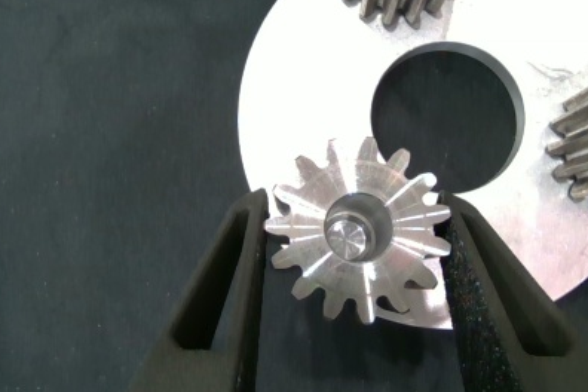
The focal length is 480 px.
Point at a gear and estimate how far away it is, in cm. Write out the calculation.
Pixel: (358, 221)
Edge pixels: (326, 315), (383, 163)
Size in the image = sqrt((383 - 326)^2 + (315 - 163)^2) = 162 px
Physical size: about 3.6 cm
Depth = focal length * physical size / size in the image = 480 * 3.6 / 162 = 10.7 cm
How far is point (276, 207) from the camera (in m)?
0.139
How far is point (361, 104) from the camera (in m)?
0.157
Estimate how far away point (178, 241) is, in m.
0.162
